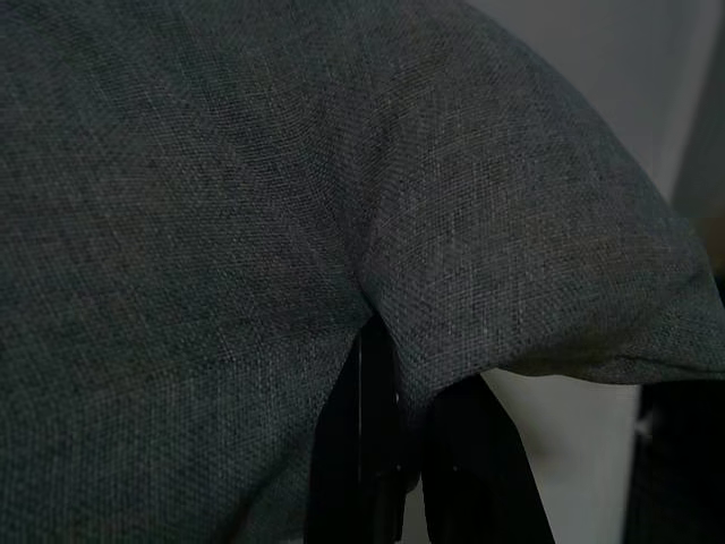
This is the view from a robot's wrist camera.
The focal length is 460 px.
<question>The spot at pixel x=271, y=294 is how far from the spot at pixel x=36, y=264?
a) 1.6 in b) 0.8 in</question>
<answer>a</answer>
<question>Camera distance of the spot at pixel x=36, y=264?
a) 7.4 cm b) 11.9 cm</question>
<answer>a</answer>
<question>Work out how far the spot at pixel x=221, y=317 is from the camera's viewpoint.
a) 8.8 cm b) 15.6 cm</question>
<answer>a</answer>
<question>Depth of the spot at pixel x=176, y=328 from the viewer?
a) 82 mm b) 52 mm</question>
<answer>a</answer>
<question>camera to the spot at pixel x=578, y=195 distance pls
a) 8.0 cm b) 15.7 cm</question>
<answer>a</answer>
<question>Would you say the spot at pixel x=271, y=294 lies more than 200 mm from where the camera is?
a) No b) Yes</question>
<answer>a</answer>
